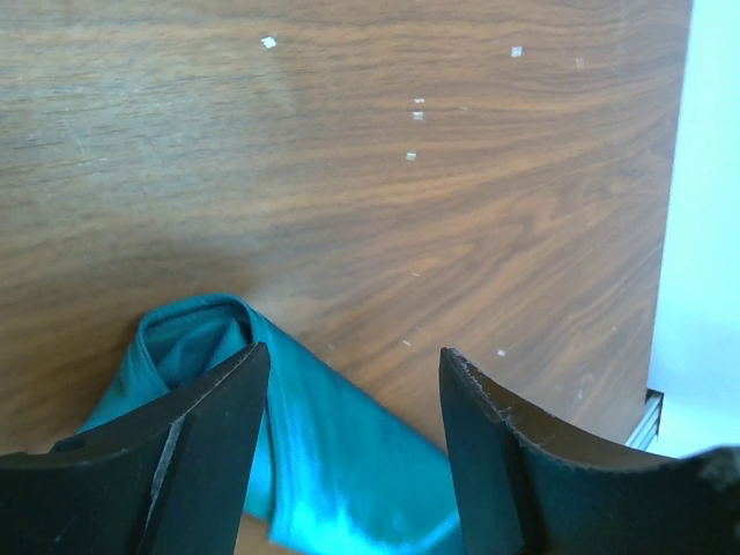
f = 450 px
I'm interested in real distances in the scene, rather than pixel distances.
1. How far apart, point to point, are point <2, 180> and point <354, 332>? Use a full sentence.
The straight-line distance between point <2, 180> and point <354, 332> is 14.3 cm.
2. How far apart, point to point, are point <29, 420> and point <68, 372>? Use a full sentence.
The straight-line distance between point <29, 420> and point <68, 372> is 1.6 cm.
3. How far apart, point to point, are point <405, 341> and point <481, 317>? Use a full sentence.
The straight-line distance between point <405, 341> and point <481, 317> is 7.2 cm.
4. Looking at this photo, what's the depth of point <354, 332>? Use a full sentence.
Point <354, 332> lies at roughly 21.8 cm from the camera.
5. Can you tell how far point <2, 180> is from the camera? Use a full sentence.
Measured from the camera, point <2, 180> is 11.8 cm away.
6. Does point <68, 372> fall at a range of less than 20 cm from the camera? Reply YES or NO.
YES.
